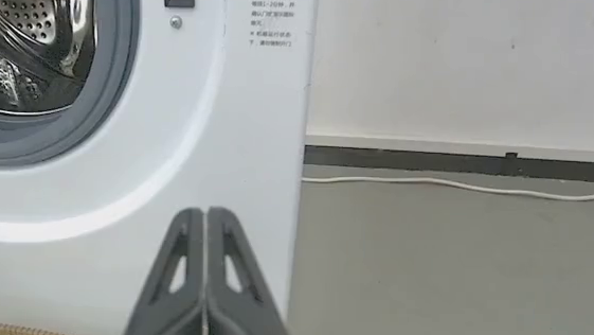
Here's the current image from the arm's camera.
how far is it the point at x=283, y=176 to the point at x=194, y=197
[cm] Around 7.9 centimetres.
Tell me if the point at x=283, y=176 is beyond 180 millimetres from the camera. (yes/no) Yes.
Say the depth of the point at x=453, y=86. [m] Around 0.948 metres.
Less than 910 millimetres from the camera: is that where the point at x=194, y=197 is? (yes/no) Yes.
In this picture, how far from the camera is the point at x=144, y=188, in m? Around 0.448 metres.
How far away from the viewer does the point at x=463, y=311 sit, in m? Around 0.770 metres.
